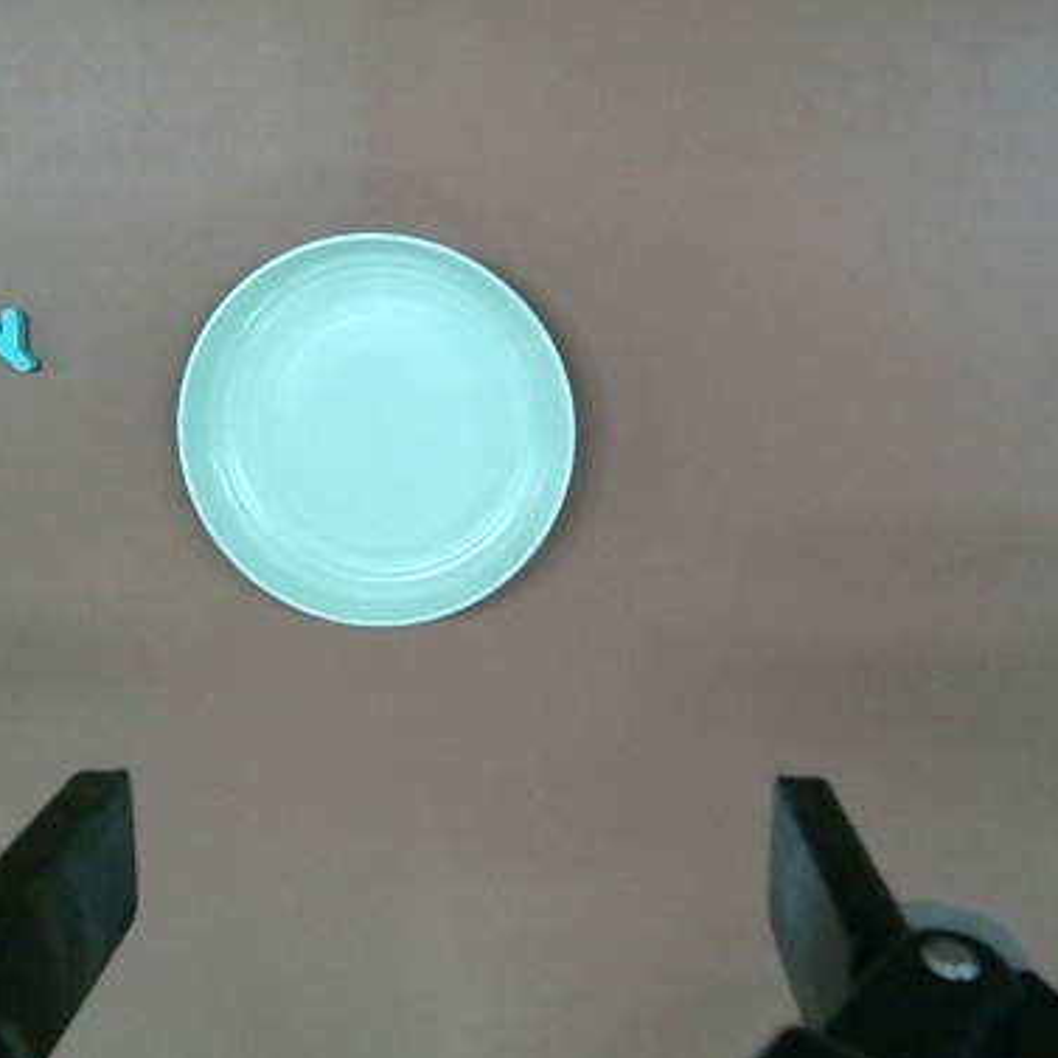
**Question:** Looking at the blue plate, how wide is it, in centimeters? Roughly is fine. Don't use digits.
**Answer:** Twenty centimetres

